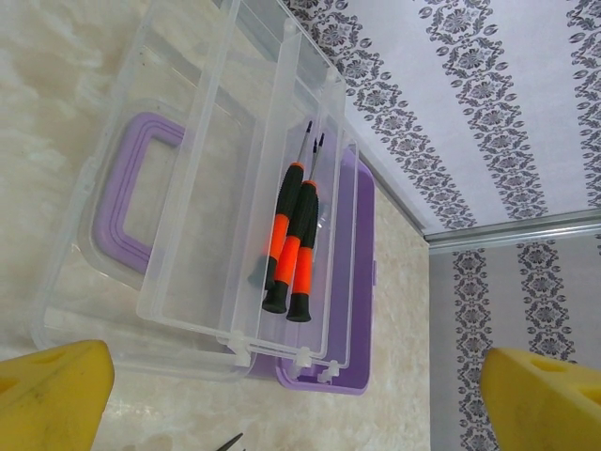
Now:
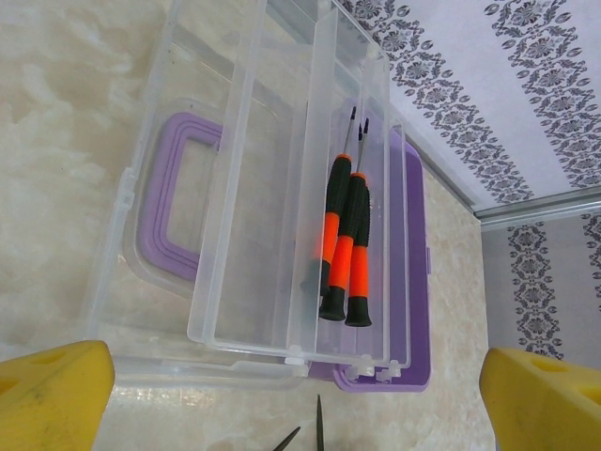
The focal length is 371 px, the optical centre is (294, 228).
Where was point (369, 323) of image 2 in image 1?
[309, 318]
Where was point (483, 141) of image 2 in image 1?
[433, 169]
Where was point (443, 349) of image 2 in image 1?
[386, 362]
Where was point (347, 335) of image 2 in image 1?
[290, 333]
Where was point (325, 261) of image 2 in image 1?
[272, 257]
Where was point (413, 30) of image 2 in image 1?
[374, 61]
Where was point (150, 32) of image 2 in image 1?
[124, 33]
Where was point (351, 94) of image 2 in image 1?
[311, 111]
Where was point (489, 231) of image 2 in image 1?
[437, 254]
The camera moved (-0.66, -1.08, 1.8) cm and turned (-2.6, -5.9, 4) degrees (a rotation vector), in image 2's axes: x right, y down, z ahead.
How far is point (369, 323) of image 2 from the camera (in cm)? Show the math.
In image 1: (309, 318)
Lens distortion: small
With the camera's turn undone = (309, 318) rotated by (2.6, 5.9, -4) degrees = (353, 299)
Shift in y = 299 − 323 = -24 px
Pixels from centre = 299 − 228 = 71 px
Depth = (focal length × move down − pixels from centre × move ahead) / shift = (371 × (-1.08) − 71 × 1.8) / (-24) = (-400.68 − 127.8) / (-24) = -528.48 / (-24) = 22.0 cm
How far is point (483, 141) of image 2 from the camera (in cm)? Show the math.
In image 1: (433, 169)
Lens distortion: small
With the camera's turn undone = (433, 169) rotated by (2.6, 5.9, -4) degrees = (475, 137)
Shift in x = 475 − 483 = -8 px, too small to triangulate
Depth ≈ 61.8 cm
